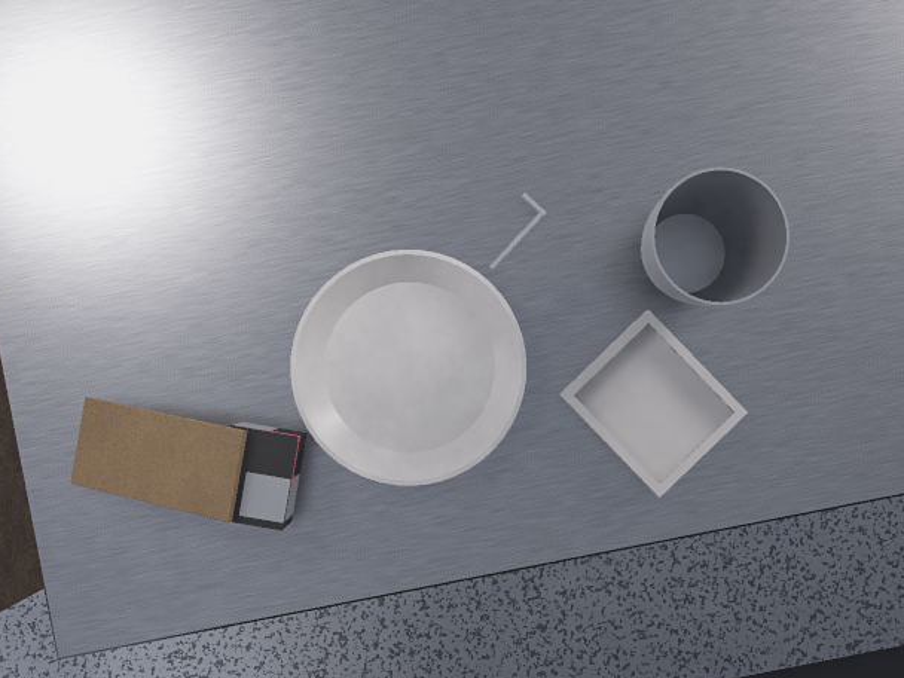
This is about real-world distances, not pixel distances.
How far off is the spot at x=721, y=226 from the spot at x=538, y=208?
14 cm.
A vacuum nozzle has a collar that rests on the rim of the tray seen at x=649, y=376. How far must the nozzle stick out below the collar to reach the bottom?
1 cm.
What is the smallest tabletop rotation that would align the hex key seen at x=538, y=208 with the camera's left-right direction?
47°.
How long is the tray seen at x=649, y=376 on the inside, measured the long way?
9 cm.
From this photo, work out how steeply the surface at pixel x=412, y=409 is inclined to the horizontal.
0°.
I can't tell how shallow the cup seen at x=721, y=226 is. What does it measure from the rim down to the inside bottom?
13 cm.
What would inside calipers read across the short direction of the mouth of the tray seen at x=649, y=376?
8 cm.
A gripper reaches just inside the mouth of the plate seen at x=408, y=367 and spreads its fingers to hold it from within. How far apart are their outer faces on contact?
17 cm.
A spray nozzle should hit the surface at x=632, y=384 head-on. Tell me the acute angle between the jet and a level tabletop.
90°.
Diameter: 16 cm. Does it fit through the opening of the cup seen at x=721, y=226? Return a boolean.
False
